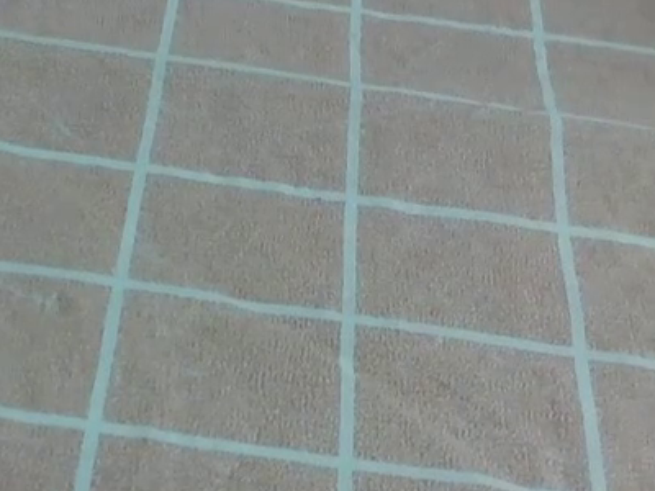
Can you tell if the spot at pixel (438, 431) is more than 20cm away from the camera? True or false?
true
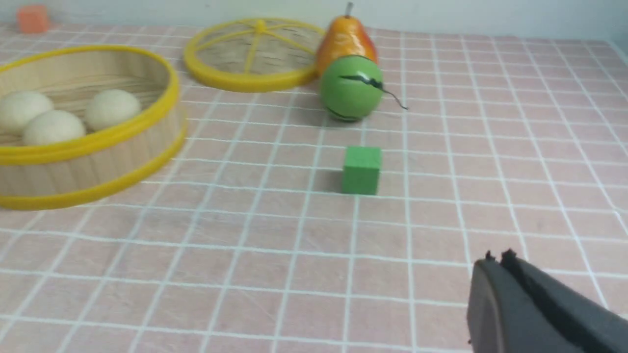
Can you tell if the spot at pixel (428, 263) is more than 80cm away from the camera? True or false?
false
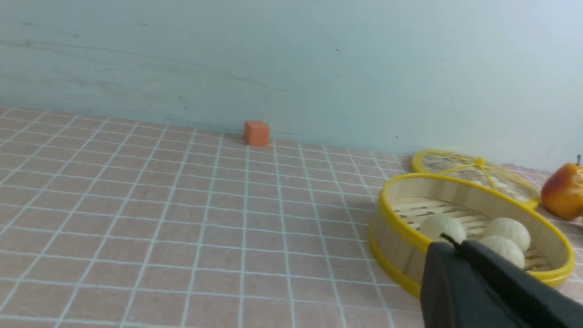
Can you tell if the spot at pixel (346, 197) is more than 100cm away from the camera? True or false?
false
